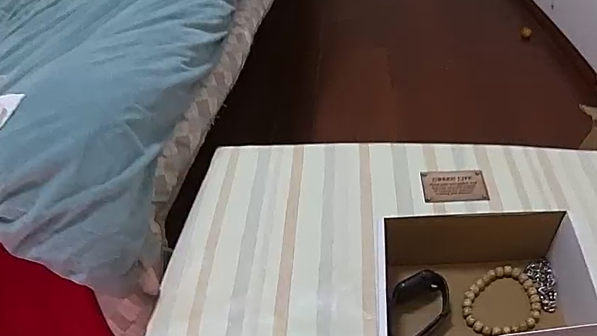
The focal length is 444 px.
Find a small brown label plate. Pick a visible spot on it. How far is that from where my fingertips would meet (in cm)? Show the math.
Where the fingertips would meet: pixel (341, 329), depth ≈ 13.1 cm
Small brown label plate: pixel (454, 187), depth ≈ 49.8 cm
Forward = object depth - fingertip depth = 49.8 - 13.1 = 36.7 cm
Right of the fingertips ≈ 12.9 cm
Down from the fingertips ≈ -6.6 cm
Distance = sqrt(forward^2 + right^2 + down^2) = sqrt(36.7^2 + 12.9^2 + (-6.6)^2) = 39.5 cm
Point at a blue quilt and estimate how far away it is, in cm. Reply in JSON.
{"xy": [35, 115], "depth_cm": 41.5}
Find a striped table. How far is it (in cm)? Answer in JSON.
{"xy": [265, 274], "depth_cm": 43.8}
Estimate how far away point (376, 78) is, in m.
1.50
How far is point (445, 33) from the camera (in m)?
1.71
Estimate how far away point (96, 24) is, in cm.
64.8
